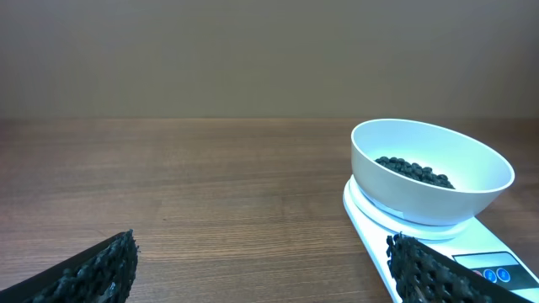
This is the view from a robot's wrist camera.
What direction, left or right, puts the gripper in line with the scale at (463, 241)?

Right

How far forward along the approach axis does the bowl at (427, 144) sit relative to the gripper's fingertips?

27.6 centimetres

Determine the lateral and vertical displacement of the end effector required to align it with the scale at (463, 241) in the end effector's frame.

Right: 21.3 centimetres, down: 14.7 centimetres

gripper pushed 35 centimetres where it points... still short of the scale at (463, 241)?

No

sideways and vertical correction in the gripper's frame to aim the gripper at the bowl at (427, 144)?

Right: 21.9 centimetres, down: 8.5 centimetres

